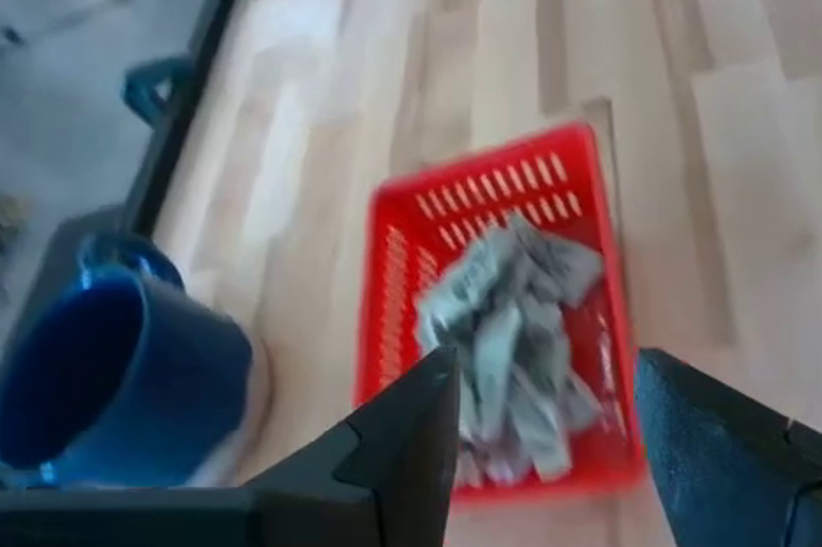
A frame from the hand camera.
> What's the sideways correction so the jaws line up with the mug at (122, 401) (m)?
left by 0.172 m
> Fingertips to the shallow square red plastic bin at (537, 177), what's the distance (m)?
0.172 m
> Quick check: fingertips to the mug at (122, 401), along the approach axis, how far (m)?
0.114 m
> What up/down adjustment of the end effector, in its own frame, centers it on the mug at (122, 401) (m)?
down by 0.080 m
